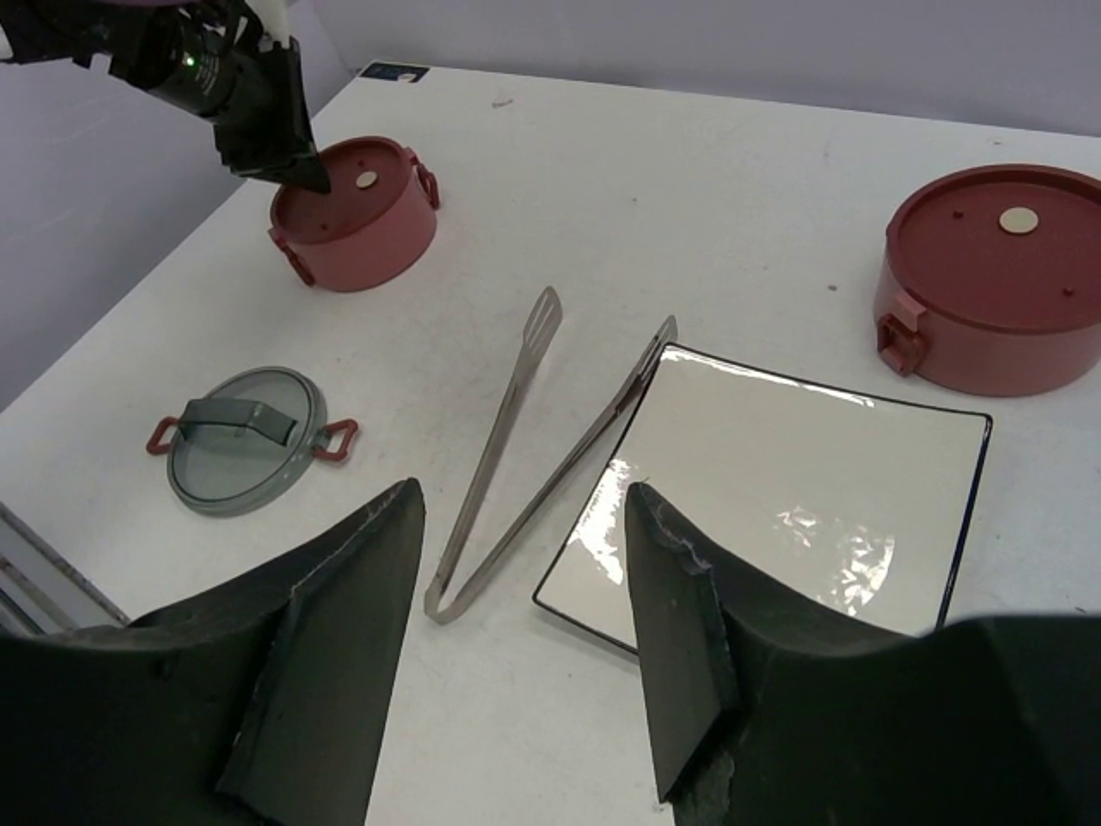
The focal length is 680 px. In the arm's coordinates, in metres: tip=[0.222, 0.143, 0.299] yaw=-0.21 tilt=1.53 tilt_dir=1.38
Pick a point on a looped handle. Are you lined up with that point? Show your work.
Looped handle: pixel (346, 425)
Going straight down, the gripper lands at: (671, 751)
Error right in the picture ~ -0.240 m
Error up in the picture ~ 0.250 m
Picture right, in the arm's axes = (cos(yaw), sin(yaw)) = (cos(-0.21), sin(-0.21)) = (0.978, -0.208)
Picture up, in the arm's axes = (-sin(yaw), cos(yaw)) = (0.208, 0.978)
Move = error right * picture right + error up * picture up = -0.240 * (0.978, -0.208) + 0.250 * (0.208, 0.978) = (-0.183, 0.294) m
Goal = tip + move = (0.222, 0.143) + (-0.183, 0.294) = (0.039, 0.437) m
Distance to move = sqrt((-0.183)**2 + 0.294**2) = 0.346 m
Lined up (within 0.02 m)? 0.346 >= 0.02, so no
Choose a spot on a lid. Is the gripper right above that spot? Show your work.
Lid: pixel (995, 245)
Going straight down, the gripper lands at: (671, 751)
Error right in the picture ~ 0.240 m
Error up in the picture ~ 0.271 m
Picture right, in the arm's axes = (cos(yaw), sin(yaw)) = (cos(-0.21), sin(-0.21)) = (0.978, -0.208)
Picture up, in the arm's axes = (-sin(yaw), cos(yaw)) = (0.208, 0.978)
Move = error right * picture right + error up * picture up = 0.240 * (0.978, -0.208) + 0.271 * (0.208, 0.978) = (0.291, 0.215) m
Goal = tip + move = (0.222, 0.143) + (0.291, 0.215) = (0.513, 0.358) m
Distance to move = sqrt(0.291**2 + 0.215**2) = 0.362 m
Lined up (within 0.02 m)? 0.362 >= 0.02, so no
